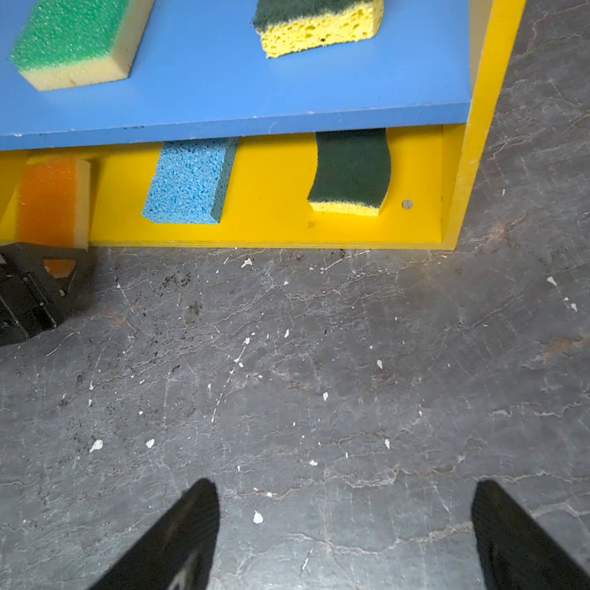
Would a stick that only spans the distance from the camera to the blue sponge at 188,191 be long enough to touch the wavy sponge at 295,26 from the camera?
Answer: yes
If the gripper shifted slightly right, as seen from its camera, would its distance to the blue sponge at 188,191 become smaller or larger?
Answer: larger
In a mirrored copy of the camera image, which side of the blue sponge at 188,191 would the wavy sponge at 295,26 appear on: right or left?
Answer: left
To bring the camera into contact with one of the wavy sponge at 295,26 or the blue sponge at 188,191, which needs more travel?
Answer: the blue sponge
